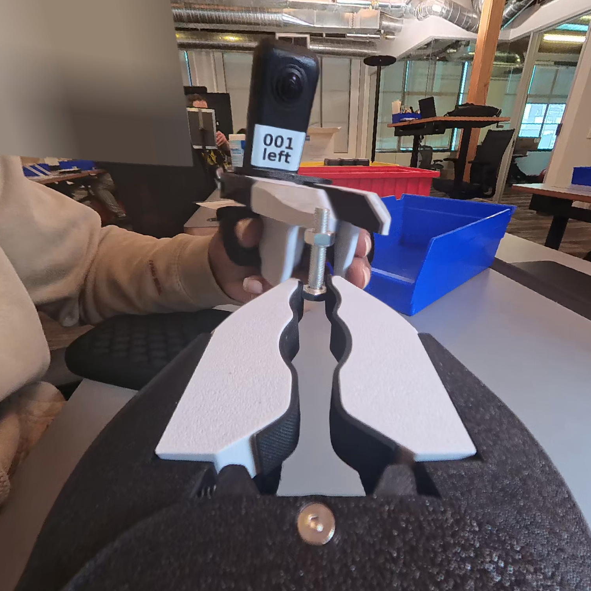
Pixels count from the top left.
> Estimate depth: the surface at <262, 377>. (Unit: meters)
Approx. 0.081 meters.
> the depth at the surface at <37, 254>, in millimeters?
Approx. 307 millimeters.
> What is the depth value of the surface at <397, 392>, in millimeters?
Approx. 74 millimeters.
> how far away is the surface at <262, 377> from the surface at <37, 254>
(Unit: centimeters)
Approx. 32.5 centimeters.
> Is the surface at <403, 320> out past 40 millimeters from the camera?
Yes.
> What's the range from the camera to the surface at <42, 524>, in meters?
Approx. 0.187 meters.
